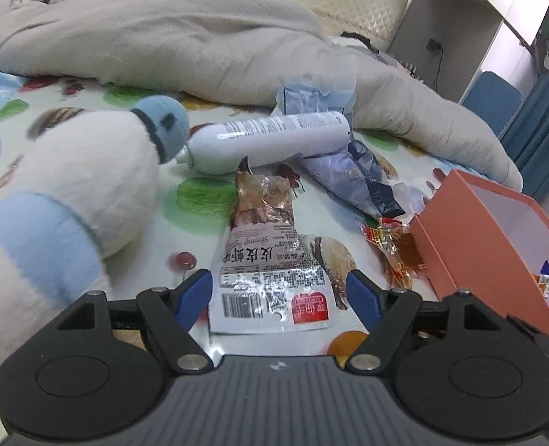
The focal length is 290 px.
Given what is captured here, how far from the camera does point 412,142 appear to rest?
62.6cm

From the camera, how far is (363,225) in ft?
1.173

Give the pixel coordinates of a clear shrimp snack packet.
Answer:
[268, 274]

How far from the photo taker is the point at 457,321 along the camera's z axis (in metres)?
0.073

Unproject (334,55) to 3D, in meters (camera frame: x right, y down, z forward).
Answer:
(0.125, -0.349, 0.535)

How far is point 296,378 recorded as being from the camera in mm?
57

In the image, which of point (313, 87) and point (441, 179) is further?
point (441, 179)

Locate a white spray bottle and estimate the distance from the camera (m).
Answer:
[268,141], 0.326 m

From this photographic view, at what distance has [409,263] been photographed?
0.331 meters

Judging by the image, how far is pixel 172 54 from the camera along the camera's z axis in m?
0.381

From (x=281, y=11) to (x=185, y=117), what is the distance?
511mm

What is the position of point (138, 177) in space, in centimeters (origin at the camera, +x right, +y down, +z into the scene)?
(-9.1, -2.9, 17.9)

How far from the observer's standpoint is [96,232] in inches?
6.04

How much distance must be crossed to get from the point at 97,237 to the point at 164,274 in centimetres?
8.6

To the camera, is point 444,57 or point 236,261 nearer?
point 236,261

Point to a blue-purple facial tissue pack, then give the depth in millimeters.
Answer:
(354, 179), 357 millimeters

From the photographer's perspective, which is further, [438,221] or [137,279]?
[438,221]

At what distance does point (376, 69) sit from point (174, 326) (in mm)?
643

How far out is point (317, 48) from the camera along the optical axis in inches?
20.58

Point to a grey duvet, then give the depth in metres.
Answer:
[201,46], 0.407 metres

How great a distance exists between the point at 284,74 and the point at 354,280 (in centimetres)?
43.0
